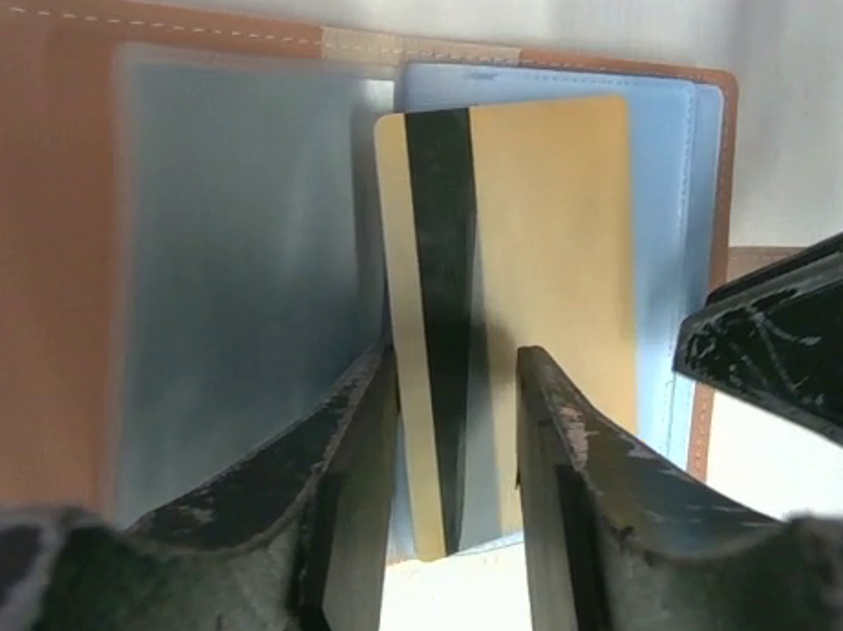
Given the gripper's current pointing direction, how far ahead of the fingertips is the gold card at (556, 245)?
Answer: approx. 0.024 m
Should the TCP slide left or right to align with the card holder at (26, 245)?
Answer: left
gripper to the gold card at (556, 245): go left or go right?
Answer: right
